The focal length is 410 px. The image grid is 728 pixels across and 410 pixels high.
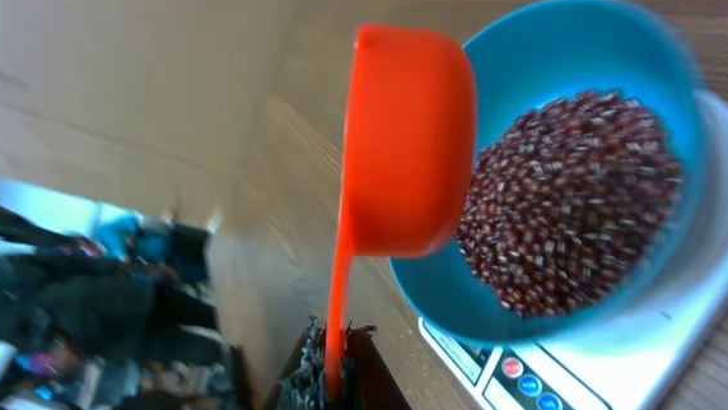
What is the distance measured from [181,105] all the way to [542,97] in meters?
0.824

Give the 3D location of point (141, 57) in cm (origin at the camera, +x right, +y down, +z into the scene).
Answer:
(-45.2, -29.9, 81.0)

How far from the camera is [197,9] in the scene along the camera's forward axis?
0.804m

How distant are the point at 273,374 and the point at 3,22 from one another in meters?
0.783

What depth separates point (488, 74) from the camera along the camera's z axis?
251 millimetres

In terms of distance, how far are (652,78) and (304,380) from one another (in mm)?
214

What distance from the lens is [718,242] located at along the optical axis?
0.183m

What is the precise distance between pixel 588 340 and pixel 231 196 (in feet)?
2.784

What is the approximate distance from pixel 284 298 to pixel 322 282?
10.3cm

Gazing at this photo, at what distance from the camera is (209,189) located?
0.994m

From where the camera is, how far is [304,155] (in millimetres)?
657

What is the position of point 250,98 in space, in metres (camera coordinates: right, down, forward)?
(-0.261, -0.244, 0.930)

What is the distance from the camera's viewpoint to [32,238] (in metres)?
0.293

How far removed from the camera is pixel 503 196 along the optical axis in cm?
24.5

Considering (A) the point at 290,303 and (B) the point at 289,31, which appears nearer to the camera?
(A) the point at 290,303

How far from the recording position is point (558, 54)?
224 millimetres

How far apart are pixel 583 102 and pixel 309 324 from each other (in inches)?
15.25

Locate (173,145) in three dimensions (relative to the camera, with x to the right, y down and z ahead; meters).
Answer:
(-0.435, -0.135, 0.919)

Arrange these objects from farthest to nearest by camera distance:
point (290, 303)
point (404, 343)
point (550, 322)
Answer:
point (290, 303) > point (404, 343) > point (550, 322)

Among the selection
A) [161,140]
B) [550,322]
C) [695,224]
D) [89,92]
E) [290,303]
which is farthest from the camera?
[161,140]

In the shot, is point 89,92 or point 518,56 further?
point 89,92

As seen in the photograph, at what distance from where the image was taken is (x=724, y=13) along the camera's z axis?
0.233 metres

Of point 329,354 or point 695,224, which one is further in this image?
point 695,224
